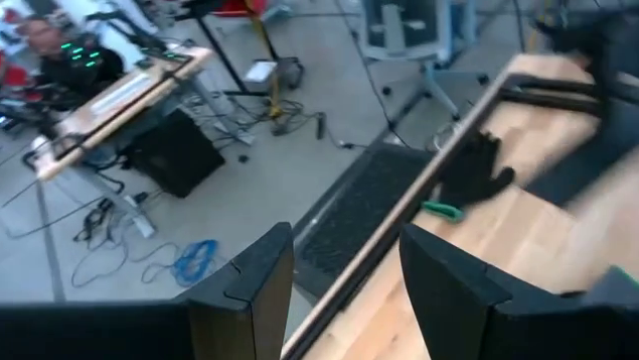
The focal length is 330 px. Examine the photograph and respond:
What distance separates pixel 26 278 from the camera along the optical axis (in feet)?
8.305

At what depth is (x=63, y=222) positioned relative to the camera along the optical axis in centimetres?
292.1

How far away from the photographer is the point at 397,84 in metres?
2.379

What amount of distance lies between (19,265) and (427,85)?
3.501 metres

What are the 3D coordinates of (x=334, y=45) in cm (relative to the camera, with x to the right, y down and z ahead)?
(14.8, -131.0, 319.8)

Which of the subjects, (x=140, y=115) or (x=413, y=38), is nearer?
(x=413, y=38)

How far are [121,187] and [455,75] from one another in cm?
278.5

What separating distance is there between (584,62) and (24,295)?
337.0 centimetres

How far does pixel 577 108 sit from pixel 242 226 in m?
1.784

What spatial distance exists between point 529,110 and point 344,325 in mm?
590

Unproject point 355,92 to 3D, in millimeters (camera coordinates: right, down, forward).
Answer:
(282, -680, 2540)

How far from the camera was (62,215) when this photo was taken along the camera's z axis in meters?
2.979

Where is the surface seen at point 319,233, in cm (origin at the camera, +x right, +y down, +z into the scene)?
(0.0, 16.9, 103.2)

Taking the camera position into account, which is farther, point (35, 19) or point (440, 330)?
point (35, 19)

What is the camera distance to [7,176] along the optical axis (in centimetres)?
370.7

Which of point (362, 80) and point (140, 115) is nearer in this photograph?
point (140, 115)

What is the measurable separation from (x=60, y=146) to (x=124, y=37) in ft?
3.010

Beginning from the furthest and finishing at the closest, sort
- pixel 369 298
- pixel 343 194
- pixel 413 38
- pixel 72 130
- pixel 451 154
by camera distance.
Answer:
1. pixel 72 130
2. pixel 413 38
3. pixel 343 194
4. pixel 451 154
5. pixel 369 298

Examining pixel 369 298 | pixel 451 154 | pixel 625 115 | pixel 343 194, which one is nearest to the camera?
pixel 625 115

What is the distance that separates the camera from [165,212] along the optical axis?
247.2 cm

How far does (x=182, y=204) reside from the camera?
8.076 ft

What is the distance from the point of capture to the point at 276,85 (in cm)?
290.1

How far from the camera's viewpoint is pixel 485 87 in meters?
2.025
